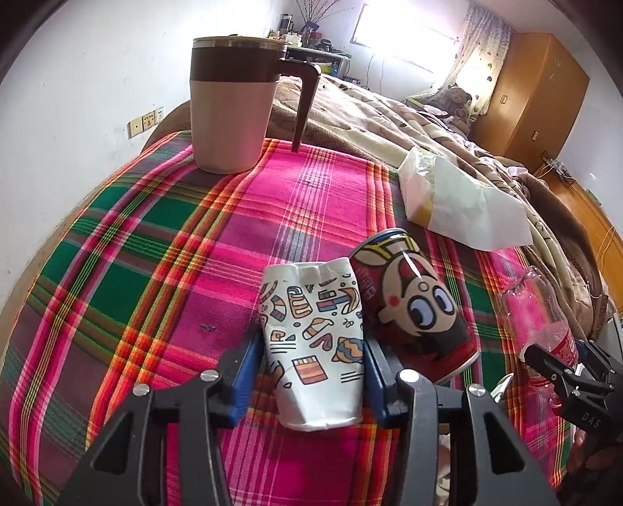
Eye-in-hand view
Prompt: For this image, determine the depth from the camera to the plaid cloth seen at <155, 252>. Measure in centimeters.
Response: 13.9 centimetres

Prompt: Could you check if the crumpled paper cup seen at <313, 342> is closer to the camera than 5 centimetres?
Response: No

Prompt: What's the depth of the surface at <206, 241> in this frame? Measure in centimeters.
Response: 15.5 centimetres

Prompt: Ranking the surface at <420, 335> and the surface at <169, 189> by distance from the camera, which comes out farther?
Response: The surface at <169, 189>

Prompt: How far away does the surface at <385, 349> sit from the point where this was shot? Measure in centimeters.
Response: 9.6 centimetres

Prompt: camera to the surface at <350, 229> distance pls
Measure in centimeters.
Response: 19.8 centimetres

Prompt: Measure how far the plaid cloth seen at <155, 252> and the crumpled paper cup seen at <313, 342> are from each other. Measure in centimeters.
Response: 11.9 centimetres

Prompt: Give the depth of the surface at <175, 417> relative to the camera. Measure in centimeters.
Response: 6.1 centimetres

